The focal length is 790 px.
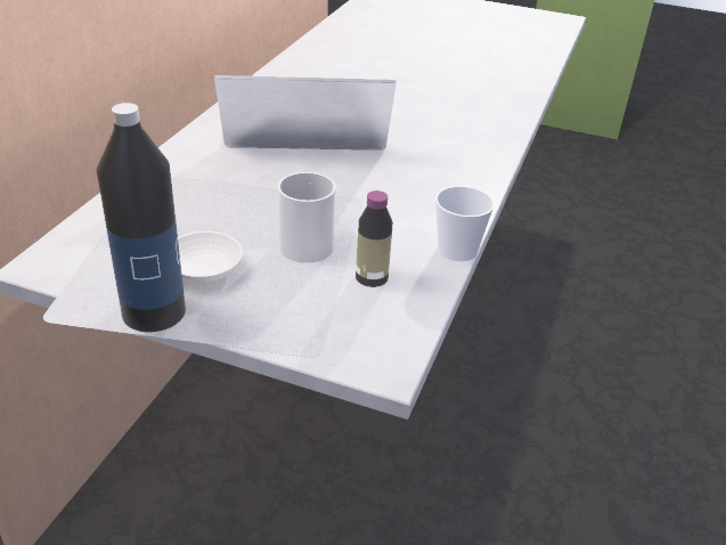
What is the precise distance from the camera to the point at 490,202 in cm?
122.8

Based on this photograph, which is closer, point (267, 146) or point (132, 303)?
point (132, 303)

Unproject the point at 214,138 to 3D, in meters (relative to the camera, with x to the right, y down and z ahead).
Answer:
(-0.291, -0.263, 1.542)

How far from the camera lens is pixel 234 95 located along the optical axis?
1377 mm

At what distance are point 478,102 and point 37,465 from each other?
1225mm

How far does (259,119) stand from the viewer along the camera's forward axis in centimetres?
144.0

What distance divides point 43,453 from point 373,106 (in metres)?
1.00

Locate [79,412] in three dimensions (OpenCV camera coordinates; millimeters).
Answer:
(-630, 310, 1746)

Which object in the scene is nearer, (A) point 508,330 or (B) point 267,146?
(B) point 267,146

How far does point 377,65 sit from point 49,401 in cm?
105.6

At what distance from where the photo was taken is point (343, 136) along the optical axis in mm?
1494

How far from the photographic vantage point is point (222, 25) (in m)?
1.92

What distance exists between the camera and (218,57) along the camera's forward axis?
1937 mm

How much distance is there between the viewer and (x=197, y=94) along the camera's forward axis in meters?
1.89

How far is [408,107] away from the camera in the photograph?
5.575 feet

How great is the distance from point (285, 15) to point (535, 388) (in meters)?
1.26

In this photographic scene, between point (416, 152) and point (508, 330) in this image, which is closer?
point (416, 152)
